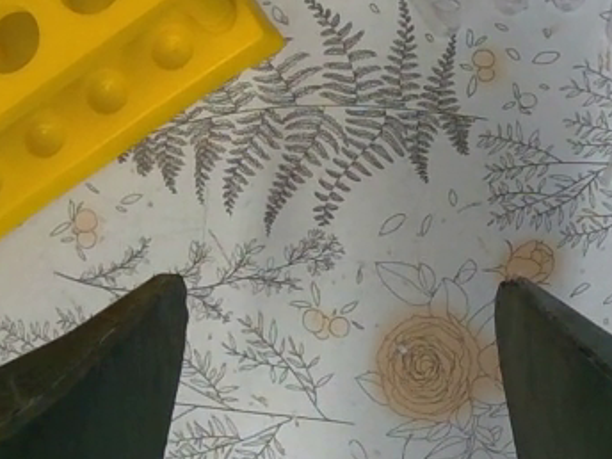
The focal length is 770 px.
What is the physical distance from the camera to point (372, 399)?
12.09 inches

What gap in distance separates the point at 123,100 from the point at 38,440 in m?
0.248

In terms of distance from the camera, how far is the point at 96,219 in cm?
32.9

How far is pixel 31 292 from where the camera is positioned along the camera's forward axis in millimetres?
332

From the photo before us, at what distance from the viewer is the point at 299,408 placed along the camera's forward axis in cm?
31.1

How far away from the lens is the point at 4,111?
240 millimetres

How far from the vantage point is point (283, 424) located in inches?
12.29

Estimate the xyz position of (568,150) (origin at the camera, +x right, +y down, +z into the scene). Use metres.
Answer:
(0.104, -0.031, 0.299)

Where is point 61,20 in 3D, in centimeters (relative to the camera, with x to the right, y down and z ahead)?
(-7.4, -6.4, 23.6)

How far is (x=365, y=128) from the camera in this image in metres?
0.312

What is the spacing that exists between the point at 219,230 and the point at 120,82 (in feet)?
0.237

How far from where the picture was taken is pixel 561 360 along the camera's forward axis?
0.104 m

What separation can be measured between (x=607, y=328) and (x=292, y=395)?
0.127 m

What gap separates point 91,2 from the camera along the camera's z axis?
242 mm

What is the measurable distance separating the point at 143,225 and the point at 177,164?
29mm

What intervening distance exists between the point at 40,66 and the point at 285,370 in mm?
150

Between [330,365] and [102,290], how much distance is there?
100 mm

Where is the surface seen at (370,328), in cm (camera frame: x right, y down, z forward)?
(2.6, 3.9, 30.8)
